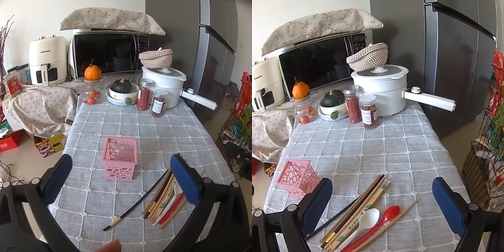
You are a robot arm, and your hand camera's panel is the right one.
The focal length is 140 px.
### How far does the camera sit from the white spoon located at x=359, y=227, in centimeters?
22.7 cm

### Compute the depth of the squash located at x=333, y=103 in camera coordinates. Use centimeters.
55.8 cm

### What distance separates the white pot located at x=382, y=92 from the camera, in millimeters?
492 mm

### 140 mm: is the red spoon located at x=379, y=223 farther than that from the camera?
Yes

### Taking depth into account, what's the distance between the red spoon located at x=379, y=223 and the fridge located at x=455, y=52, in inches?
29.4 in

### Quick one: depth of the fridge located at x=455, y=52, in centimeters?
52.5 cm

